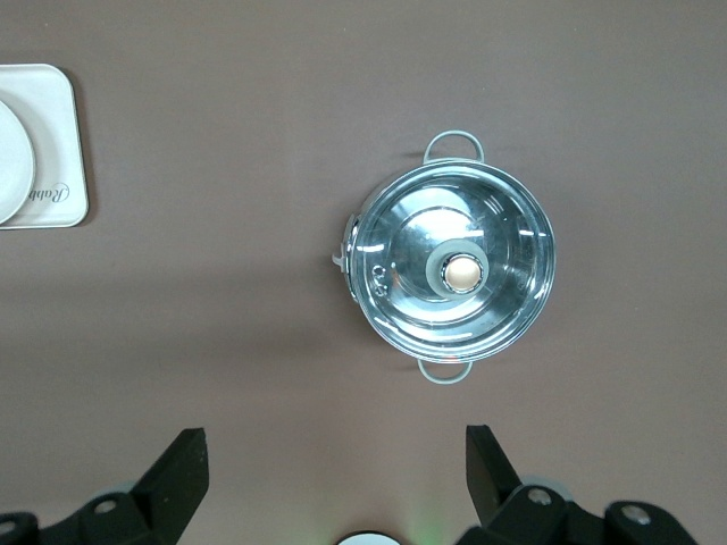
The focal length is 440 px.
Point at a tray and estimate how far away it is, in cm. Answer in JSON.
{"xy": [63, 148], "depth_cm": 61.2}
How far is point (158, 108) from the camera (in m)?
0.608
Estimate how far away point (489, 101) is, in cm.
61.0
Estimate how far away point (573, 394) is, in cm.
68.4
